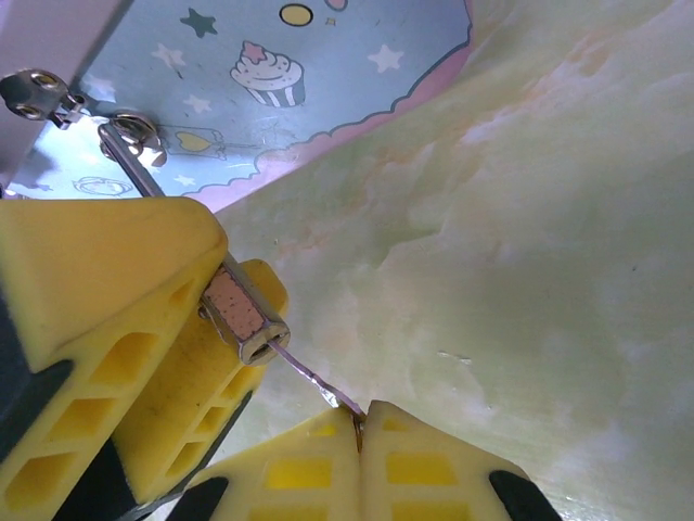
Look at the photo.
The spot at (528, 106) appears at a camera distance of 11.4cm.
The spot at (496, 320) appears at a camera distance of 11.7cm.
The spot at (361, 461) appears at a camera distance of 6.7cm.
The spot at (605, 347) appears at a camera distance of 9.8cm.
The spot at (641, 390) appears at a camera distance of 9.3cm.
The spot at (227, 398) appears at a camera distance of 11.4cm.
